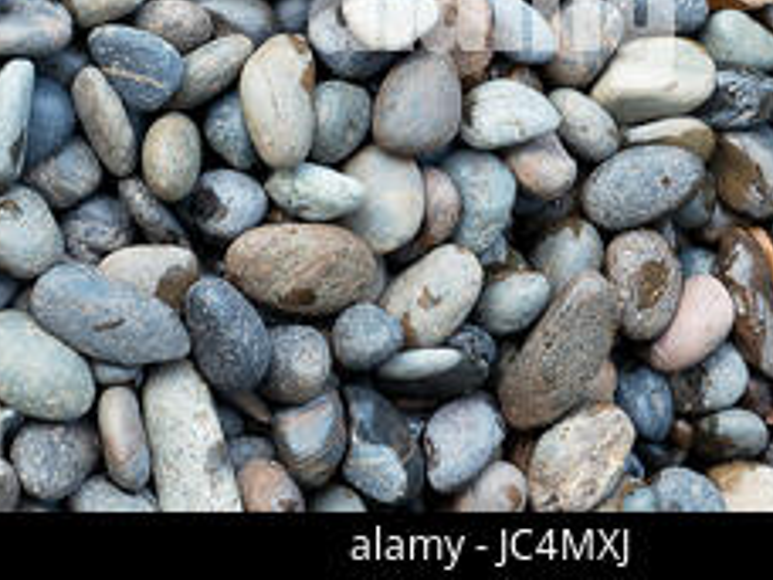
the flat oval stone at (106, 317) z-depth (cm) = 79.0
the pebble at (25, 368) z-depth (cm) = 78.4
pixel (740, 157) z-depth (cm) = 88.6
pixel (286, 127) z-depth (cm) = 81.8
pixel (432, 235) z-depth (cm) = 84.5
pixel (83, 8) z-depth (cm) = 81.5
